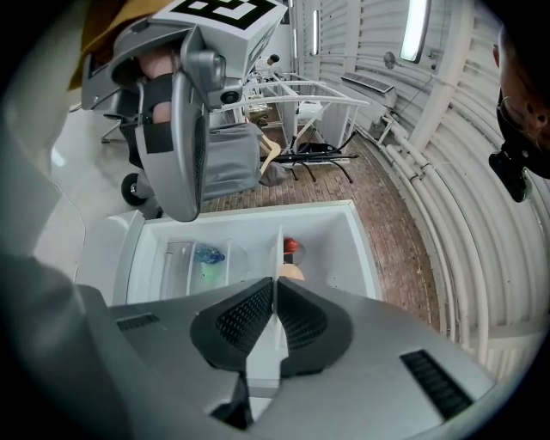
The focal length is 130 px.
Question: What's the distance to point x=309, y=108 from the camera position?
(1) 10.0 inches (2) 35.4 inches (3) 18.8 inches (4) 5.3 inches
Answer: 2

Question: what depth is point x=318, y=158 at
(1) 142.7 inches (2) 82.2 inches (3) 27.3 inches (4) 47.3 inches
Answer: 3

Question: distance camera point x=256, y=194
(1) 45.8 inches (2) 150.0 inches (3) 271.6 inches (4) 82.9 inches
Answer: 1

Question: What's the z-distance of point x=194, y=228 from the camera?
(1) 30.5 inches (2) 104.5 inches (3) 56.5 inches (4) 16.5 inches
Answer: 4

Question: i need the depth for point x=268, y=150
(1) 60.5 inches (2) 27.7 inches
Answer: 2

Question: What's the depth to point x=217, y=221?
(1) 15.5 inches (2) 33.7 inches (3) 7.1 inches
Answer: 1

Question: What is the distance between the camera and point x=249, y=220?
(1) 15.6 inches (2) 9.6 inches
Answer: 1

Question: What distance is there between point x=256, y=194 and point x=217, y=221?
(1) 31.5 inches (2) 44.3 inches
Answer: 1

